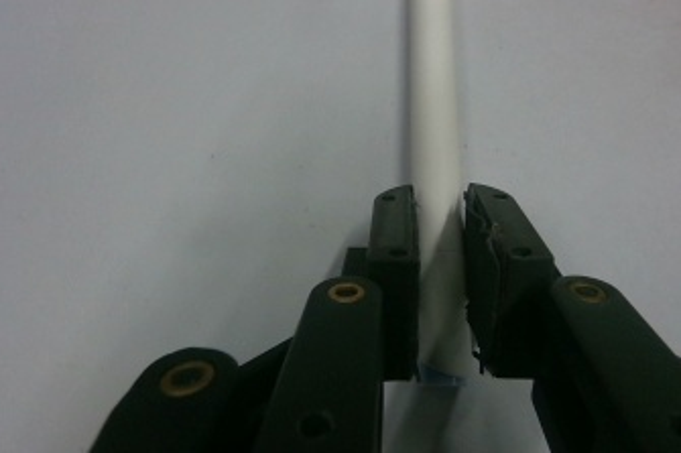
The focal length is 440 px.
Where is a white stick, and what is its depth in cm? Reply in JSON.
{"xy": [436, 143], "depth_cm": 10.5}
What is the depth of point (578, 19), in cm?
13.8
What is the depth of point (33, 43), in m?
0.145
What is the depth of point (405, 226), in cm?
8.3
